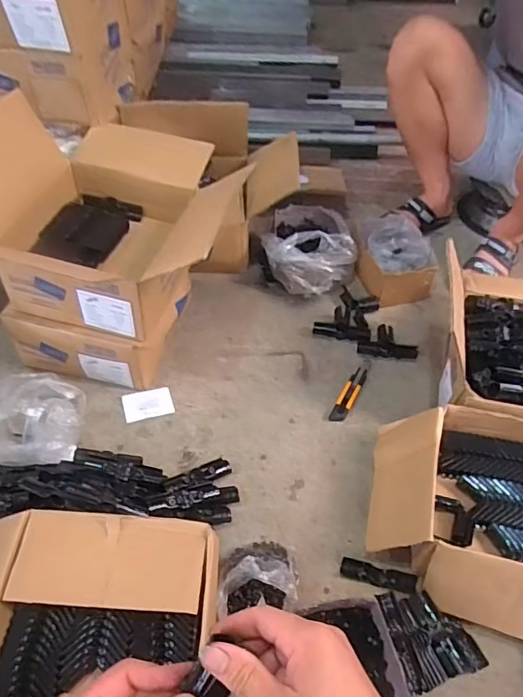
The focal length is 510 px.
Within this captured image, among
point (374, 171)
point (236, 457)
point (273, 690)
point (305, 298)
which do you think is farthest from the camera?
point (374, 171)

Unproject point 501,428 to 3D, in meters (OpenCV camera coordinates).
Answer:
(0.426, 0.147, 0.884)

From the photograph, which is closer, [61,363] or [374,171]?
[61,363]

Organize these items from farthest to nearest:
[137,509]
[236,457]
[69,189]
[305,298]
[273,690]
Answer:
[305,298]
[69,189]
[236,457]
[137,509]
[273,690]

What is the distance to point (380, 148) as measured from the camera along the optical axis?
5.745 ft

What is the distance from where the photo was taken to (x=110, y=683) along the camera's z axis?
1.034 feet

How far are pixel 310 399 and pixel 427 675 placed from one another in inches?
21.58

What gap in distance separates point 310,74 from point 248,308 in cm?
111.8

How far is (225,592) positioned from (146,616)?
0.397 ft

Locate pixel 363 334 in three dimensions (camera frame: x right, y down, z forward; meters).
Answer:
(0.229, -0.021, 1.165)

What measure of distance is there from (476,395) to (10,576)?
31.68 inches

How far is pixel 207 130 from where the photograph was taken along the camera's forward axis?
1.340 metres

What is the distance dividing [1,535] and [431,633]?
0.663 meters

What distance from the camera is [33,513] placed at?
0.721m

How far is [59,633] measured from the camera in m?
0.673

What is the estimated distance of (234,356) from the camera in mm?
1120

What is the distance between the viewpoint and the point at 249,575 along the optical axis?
0.723 m

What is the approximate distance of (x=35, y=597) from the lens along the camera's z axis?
0.647 metres

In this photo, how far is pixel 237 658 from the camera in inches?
11.74

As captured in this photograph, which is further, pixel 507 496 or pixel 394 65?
pixel 394 65

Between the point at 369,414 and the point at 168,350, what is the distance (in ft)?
1.465

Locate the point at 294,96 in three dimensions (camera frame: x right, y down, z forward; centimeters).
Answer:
(11.3, -80.7, 190.6)
